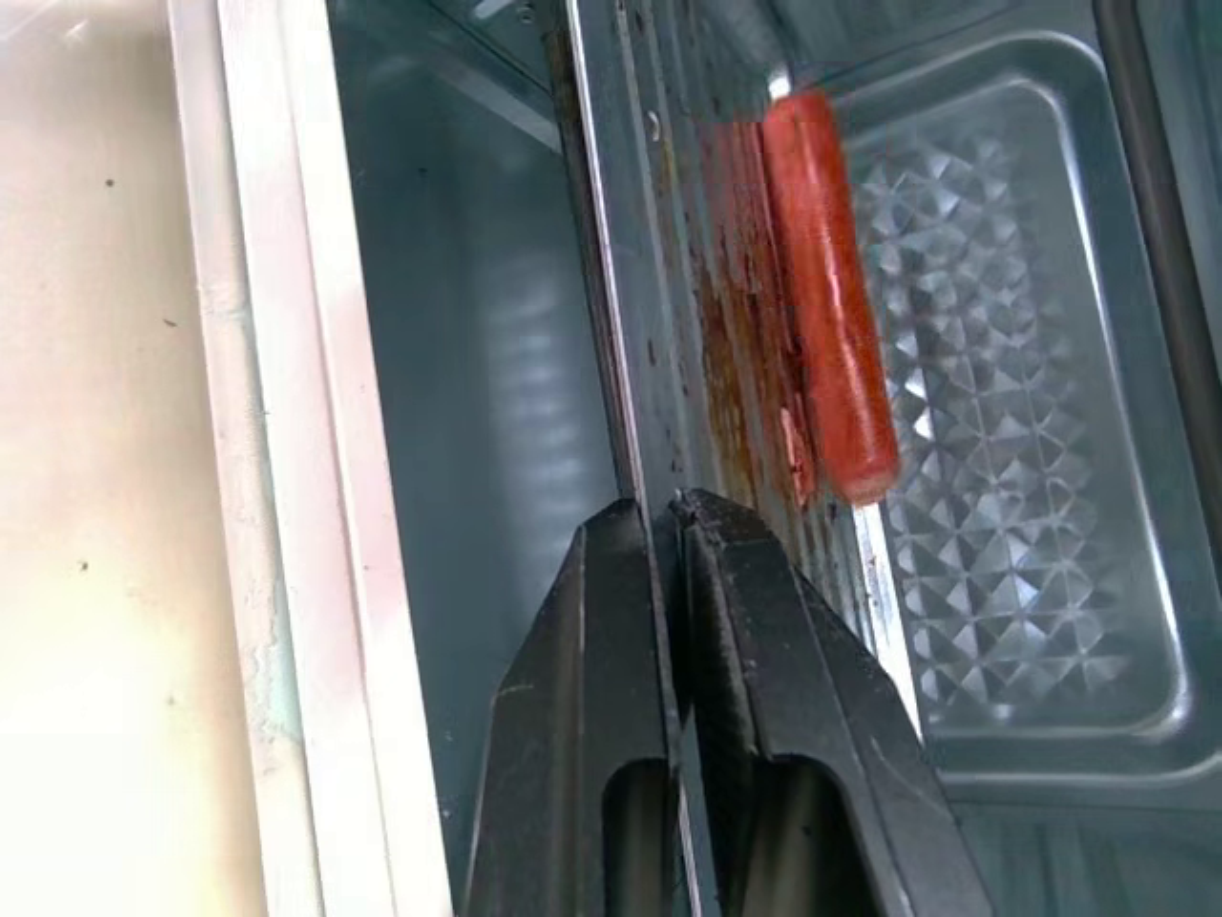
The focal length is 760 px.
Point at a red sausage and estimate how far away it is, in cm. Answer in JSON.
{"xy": [867, 453], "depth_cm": 19.4}
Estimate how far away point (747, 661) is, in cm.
6.5
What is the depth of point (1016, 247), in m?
0.254
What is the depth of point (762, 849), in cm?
6.1
